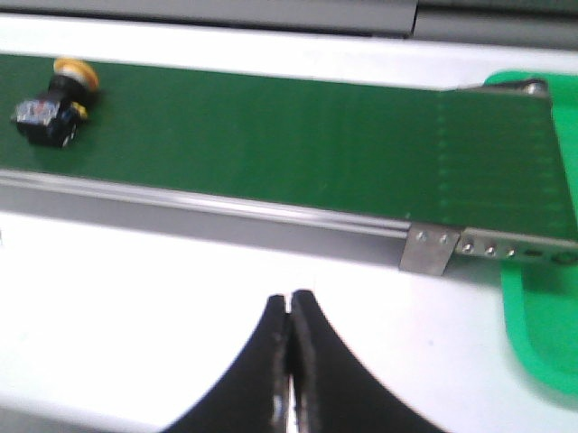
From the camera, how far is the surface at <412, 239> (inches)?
12.7
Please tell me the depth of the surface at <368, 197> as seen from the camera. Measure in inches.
12.9
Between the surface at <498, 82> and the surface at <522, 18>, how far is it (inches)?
5.2
